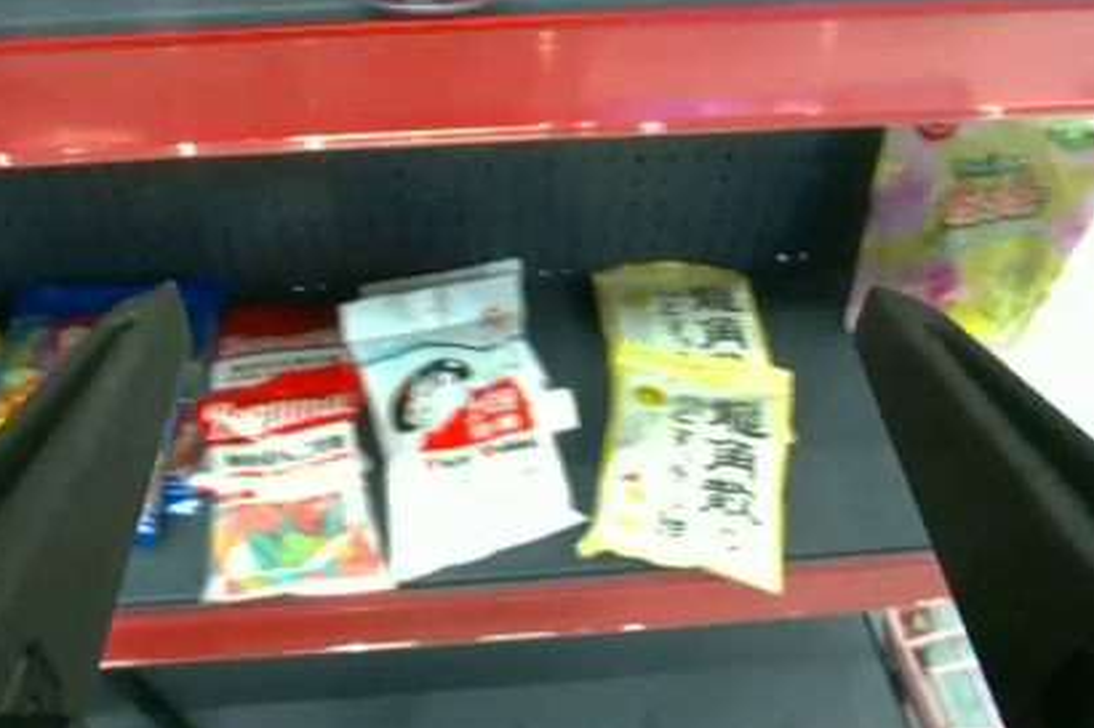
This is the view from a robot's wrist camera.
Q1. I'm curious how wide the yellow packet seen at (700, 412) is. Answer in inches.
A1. Probably around 5 in.

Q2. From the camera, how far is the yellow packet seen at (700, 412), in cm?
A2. 67 cm from the camera.

